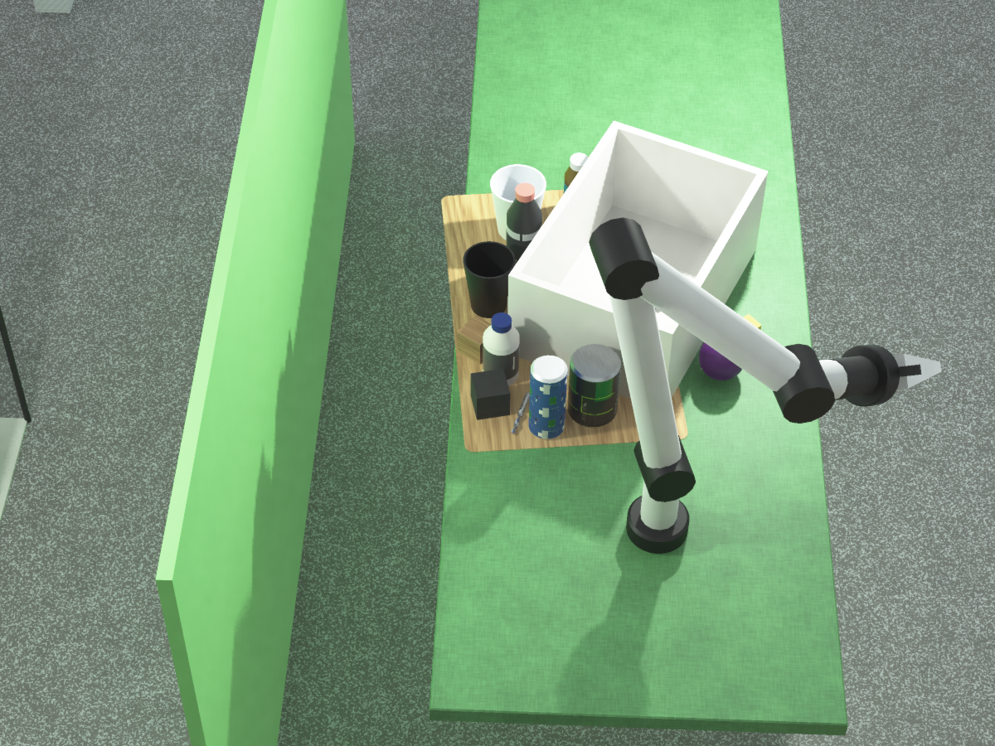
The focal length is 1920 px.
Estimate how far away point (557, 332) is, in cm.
284.1
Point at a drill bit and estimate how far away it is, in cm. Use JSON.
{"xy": [521, 412], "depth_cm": 284.3}
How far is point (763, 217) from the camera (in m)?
3.131
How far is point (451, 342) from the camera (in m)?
3.974
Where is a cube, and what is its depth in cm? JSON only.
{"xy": [490, 394], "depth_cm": 280.8}
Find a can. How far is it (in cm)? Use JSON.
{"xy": [547, 397], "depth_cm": 274.1}
